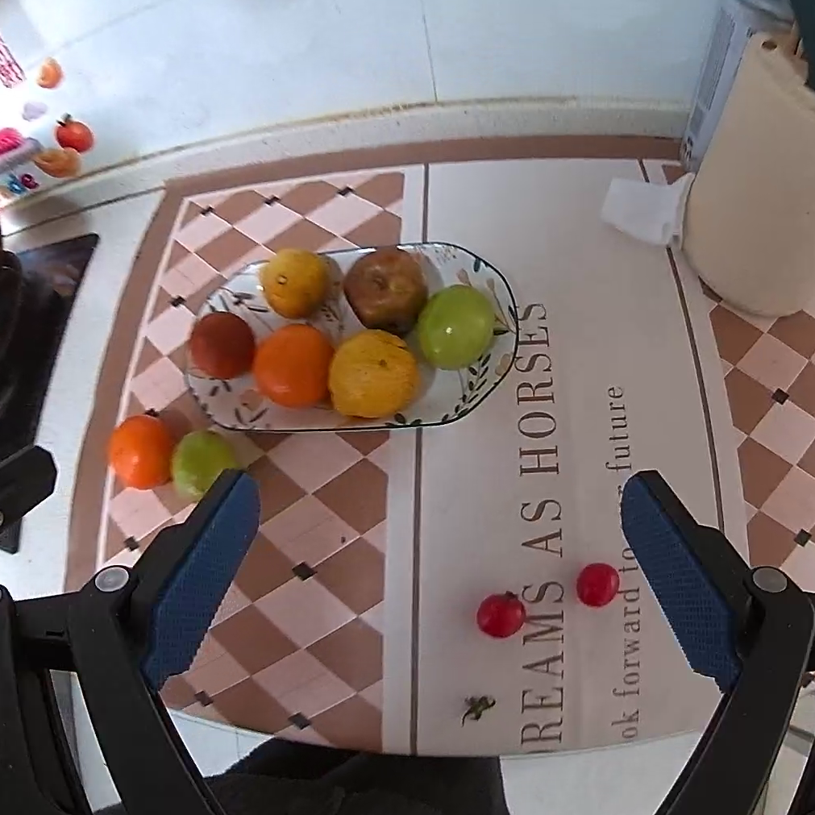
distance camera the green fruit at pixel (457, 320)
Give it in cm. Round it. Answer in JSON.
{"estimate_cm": 34}

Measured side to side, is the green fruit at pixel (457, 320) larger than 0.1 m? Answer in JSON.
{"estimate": false}

